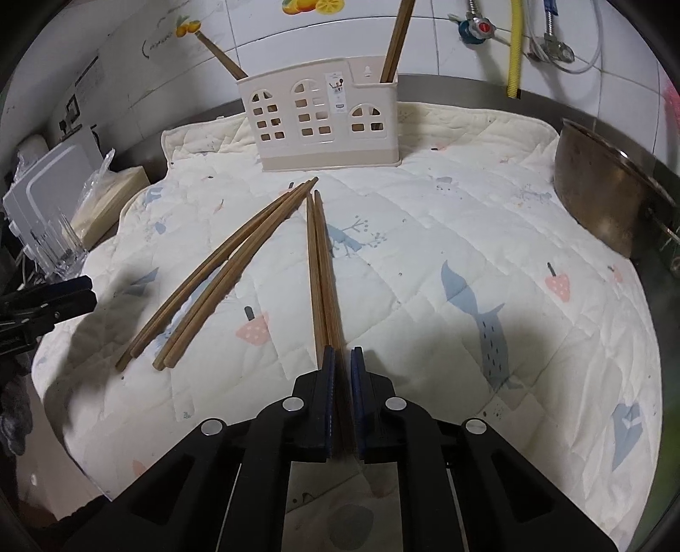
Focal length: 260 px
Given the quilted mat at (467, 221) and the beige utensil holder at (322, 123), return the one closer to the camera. The quilted mat.
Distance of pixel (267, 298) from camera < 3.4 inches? No.
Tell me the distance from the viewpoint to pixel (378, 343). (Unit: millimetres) Approximately 141 millimetres.
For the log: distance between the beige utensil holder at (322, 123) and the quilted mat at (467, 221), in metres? Approximately 0.199 metres.
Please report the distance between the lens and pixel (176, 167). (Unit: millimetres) Approximately 421 millimetres.
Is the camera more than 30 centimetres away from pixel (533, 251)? No.
